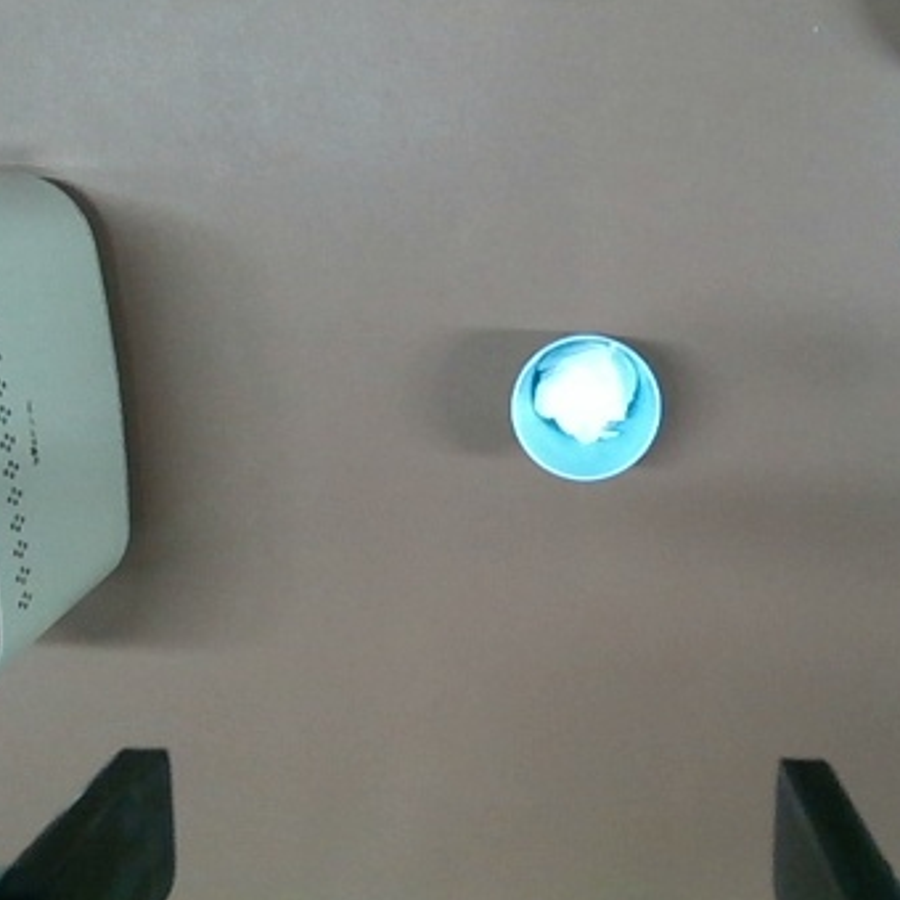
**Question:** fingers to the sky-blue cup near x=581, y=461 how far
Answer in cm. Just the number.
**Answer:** 41.7

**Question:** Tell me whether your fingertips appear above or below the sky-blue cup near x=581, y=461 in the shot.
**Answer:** below

